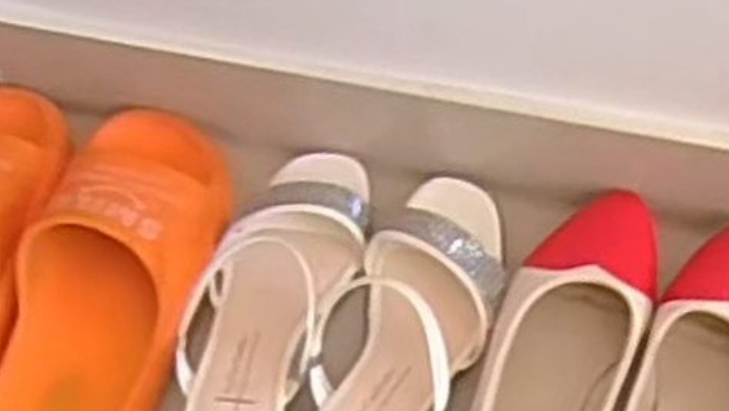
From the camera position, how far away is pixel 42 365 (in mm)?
726

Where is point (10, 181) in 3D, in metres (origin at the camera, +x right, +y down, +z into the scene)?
(-0.215, -0.014, 0.763)

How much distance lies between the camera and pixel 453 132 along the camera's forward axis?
2.582ft

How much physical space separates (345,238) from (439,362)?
127 mm

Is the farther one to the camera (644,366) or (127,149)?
(127,149)

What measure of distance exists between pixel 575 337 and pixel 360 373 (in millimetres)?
137

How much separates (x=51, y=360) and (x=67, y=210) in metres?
0.088

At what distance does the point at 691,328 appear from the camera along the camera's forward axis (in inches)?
28.03

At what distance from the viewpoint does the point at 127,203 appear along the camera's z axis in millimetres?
743

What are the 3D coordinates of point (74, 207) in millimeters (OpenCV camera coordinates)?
(-171, 2, 738)

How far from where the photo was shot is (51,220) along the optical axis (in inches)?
28.81

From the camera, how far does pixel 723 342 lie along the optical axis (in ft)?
2.316

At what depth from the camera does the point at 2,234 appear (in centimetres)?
74.9

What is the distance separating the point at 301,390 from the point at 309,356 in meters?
0.021

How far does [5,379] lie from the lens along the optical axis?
2.394ft

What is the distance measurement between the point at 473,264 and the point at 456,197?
5.6cm

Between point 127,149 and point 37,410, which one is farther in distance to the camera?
point 127,149

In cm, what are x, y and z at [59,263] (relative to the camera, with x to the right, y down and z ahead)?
(-18.1, 3.5, 74.1)

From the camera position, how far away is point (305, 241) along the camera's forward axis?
0.759 meters

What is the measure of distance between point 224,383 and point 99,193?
0.467 feet
